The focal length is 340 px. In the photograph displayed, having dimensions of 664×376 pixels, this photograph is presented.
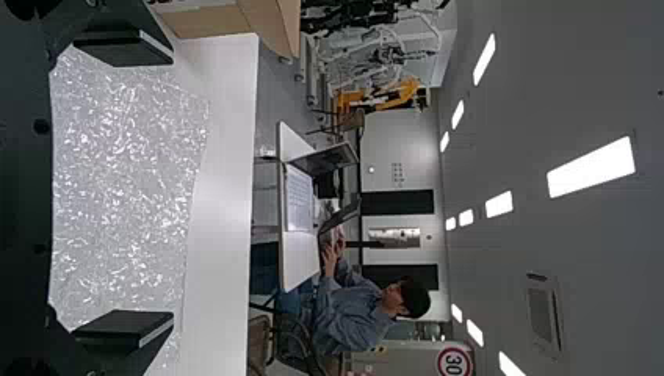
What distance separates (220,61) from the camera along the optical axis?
540 millimetres

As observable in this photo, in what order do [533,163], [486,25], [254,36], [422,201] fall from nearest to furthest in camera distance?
[254,36], [533,163], [486,25], [422,201]

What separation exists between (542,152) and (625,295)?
165.6 centimetres

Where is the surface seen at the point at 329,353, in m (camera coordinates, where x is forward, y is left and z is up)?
(1.771, 0.037, -0.872)

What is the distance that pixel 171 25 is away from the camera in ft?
1.336

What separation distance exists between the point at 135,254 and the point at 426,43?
6559 mm

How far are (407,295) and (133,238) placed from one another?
1609 millimetres

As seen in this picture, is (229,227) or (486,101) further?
(486,101)

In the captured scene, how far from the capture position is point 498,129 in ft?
15.824

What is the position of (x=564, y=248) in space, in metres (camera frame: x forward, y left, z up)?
(3.152, -2.129, -0.578)

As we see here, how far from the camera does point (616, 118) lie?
8.124ft

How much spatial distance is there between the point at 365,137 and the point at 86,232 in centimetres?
784.1

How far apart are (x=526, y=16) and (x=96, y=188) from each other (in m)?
4.775

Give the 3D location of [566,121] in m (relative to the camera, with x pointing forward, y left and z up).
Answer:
(3.133, -2.131, 0.606)

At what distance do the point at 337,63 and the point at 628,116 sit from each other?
147.72 inches

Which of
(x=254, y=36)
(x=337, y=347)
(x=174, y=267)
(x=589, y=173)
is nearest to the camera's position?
(x=174, y=267)

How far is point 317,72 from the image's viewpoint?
15.764 feet

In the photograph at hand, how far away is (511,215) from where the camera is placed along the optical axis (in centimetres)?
441.0

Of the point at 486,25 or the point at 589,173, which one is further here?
the point at 486,25

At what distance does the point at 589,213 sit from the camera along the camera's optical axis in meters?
2.776

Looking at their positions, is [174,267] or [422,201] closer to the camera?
[174,267]

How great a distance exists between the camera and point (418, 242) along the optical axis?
25.994 feet

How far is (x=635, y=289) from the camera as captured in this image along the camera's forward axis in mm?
2287
